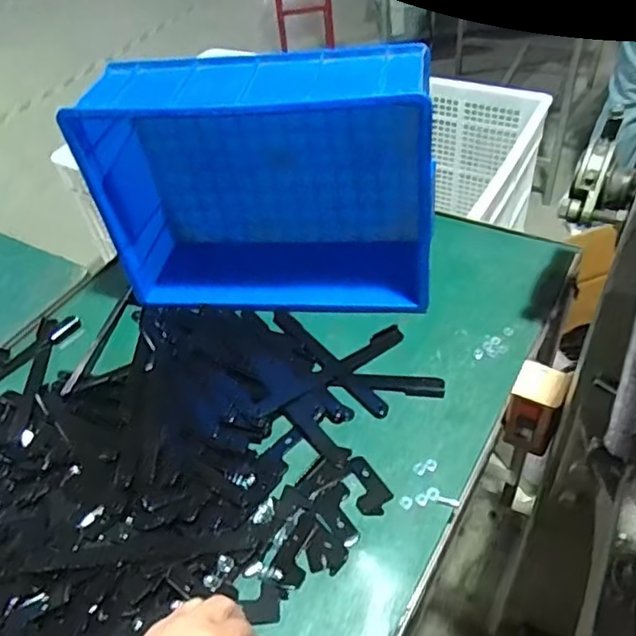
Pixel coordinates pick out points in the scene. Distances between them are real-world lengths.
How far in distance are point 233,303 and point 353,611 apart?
415mm

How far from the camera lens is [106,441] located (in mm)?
652

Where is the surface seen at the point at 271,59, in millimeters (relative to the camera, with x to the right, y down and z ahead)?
(-52, -293, 680)

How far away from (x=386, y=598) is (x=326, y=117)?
0.534m

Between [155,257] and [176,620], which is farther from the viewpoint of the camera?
[155,257]

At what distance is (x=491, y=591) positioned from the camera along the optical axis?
1.076 m

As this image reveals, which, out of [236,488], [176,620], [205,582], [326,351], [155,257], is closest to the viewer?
[176,620]

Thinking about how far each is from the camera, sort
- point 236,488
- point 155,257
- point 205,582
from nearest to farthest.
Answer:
point 205,582 → point 236,488 → point 155,257

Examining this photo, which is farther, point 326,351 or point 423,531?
point 326,351

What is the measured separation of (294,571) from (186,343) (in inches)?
11.83

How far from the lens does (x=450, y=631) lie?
3.446 ft

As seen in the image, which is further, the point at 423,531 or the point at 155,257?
the point at 155,257

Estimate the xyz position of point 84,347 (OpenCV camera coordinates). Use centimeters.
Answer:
(-30.0, 3.8, 76.9)

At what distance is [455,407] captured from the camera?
0.658 metres

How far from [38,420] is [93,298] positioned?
198 mm

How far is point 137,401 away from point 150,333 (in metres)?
0.115

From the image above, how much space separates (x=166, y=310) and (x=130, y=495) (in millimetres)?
274

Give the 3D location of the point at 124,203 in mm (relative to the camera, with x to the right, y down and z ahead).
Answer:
(-241, -142, 744)

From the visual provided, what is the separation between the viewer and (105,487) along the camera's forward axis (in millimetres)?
612

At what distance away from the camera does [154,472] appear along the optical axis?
0.616 m

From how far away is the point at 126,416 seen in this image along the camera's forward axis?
2.196 ft

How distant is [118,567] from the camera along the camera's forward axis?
0.555m

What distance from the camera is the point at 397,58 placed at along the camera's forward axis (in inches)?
25.35
